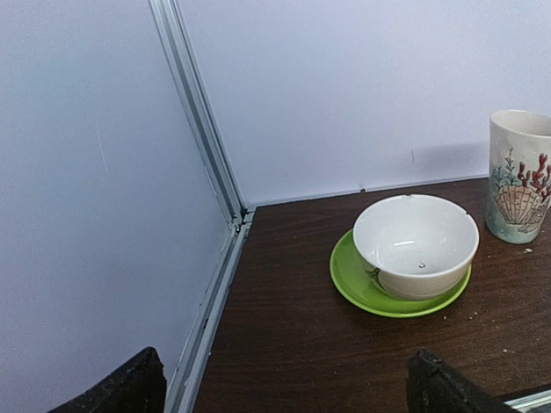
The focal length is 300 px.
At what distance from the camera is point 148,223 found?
0.305 m

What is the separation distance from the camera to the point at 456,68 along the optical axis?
0.358 m

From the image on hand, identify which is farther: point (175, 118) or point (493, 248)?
point (175, 118)

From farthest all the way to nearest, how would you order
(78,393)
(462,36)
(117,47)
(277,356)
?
(462,36) > (117,47) > (277,356) > (78,393)

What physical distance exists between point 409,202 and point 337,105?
204 mm

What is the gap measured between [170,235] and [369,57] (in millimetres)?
364

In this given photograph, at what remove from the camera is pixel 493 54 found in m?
0.331

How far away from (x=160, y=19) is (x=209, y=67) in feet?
0.355

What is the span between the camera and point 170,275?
324 millimetres

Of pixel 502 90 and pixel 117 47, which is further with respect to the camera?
pixel 502 90

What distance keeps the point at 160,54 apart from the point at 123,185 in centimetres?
21.2

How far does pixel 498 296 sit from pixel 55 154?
1.380 ft

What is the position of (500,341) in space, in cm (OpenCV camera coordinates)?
(19.7, 11.7, 18.8)

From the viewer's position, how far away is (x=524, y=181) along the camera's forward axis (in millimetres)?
226

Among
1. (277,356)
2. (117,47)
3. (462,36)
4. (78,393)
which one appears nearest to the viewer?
(78,393)

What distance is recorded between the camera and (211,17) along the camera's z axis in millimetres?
372

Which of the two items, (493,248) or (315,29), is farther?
(315,29)

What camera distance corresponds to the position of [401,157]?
445 mm

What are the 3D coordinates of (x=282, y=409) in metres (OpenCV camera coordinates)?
(0.005, 0.164, 0.202)

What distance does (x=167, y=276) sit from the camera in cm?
32.0

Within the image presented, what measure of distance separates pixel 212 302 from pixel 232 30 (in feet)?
1.242

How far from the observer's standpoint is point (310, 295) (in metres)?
0.304

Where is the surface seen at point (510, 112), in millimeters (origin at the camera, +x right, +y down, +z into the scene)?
(267, -110, 254)
